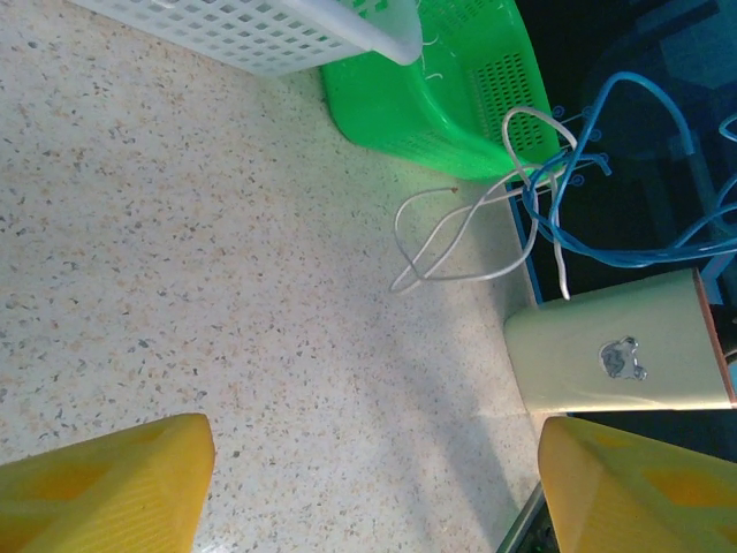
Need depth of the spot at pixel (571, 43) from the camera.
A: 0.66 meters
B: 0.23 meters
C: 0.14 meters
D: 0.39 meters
A
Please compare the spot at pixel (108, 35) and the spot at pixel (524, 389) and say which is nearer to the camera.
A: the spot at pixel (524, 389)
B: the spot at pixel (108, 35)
B
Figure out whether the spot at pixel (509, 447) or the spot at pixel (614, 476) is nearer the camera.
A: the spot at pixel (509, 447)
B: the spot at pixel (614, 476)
B
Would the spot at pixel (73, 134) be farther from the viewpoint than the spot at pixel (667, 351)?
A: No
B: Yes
A
